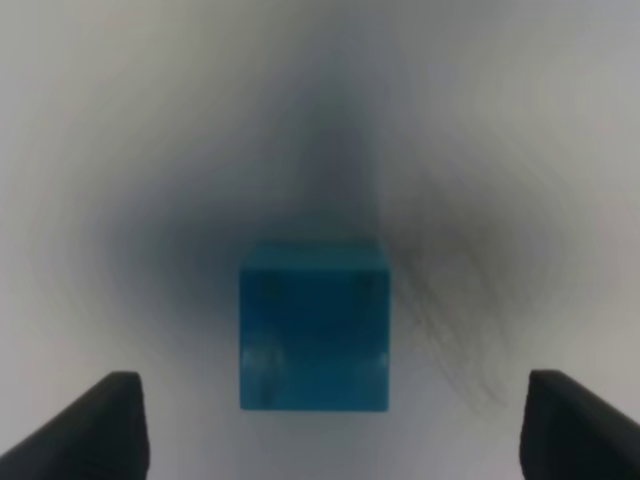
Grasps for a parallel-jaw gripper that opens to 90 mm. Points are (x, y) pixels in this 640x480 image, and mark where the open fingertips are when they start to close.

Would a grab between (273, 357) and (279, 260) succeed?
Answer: No

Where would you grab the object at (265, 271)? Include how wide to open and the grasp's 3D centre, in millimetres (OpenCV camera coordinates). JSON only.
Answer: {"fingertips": [[218, 309], [418, 312]], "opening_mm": 64, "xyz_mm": [0, 24, 194]}

